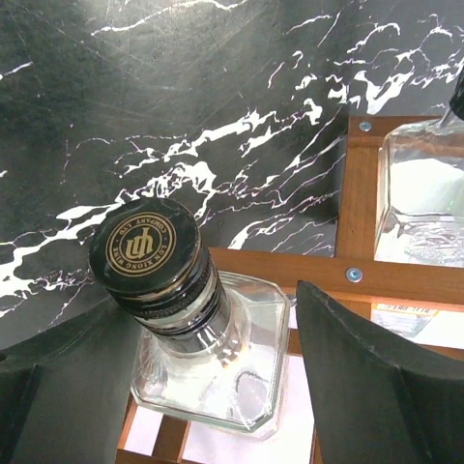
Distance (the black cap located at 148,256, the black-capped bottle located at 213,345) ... 5.8 cm
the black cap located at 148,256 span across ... 2.6 cm
